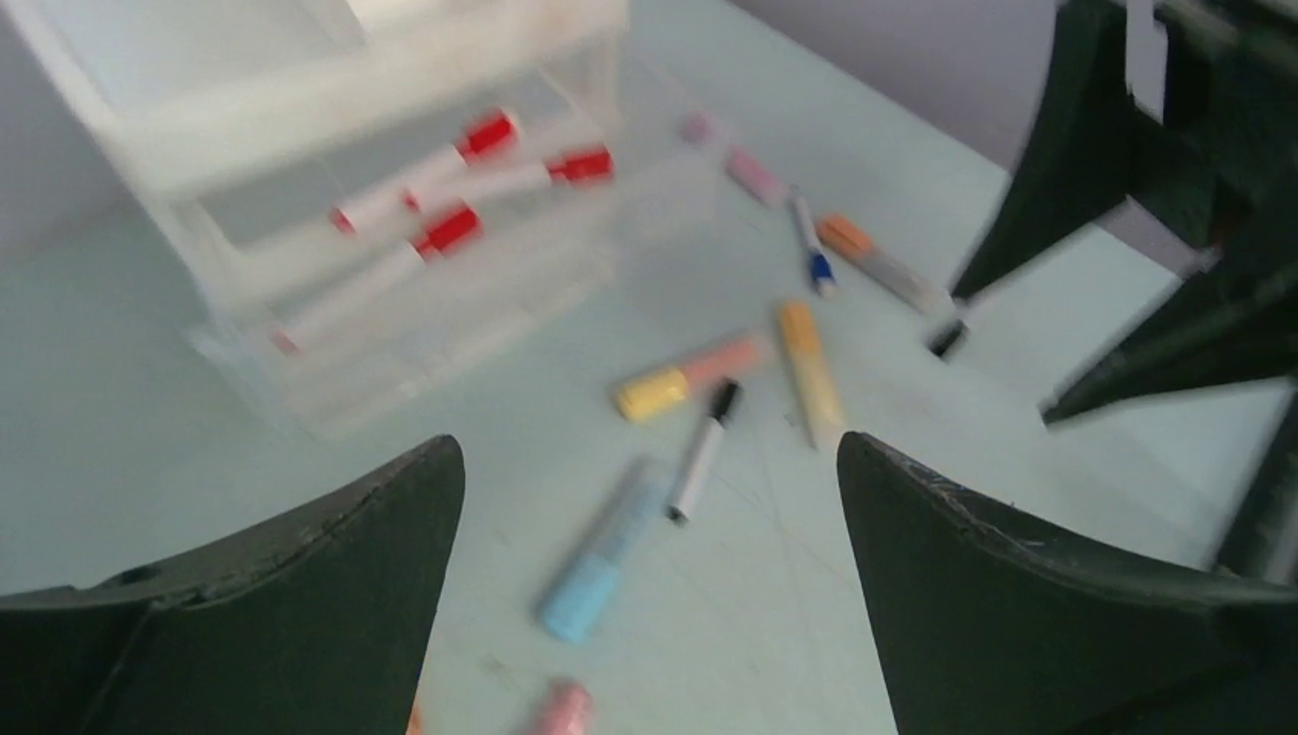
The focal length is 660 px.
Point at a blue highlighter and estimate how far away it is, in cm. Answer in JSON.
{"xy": [579, 597], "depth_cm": 35.2}
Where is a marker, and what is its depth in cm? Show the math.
Location: (691, 481)
Edge pixels: (675, 521), (732, 382)
Apparent size = √((732 − 675)² + (521 − 382)²) = 150 px
Actual size ≈ 10.1 cm
Distance = focal length × actual size ÷ apparent size = 660 × 10.1 ÷ 150 = 44.4 cm
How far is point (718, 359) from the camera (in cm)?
44.9
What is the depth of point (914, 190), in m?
0.58
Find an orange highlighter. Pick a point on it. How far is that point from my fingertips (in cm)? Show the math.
Where the fingertips would meet: at (645, 448), depth ≈ 14.9 cm
Orange highlighter: at (845, 238), depth ≈ 52.0 cm
Forward = object depth − fingertip depth = 52.0 − 14.9 = 37.1 cm
Right of the fingertips ≈ 15.5 cm
Down from the fingertips ≈ -12.2 cm
Total distance = √(forward² + right² + down²) = √(37.1² + 15.5² + (-12.2)²) = 42.0 cm
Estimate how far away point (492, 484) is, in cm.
40.0
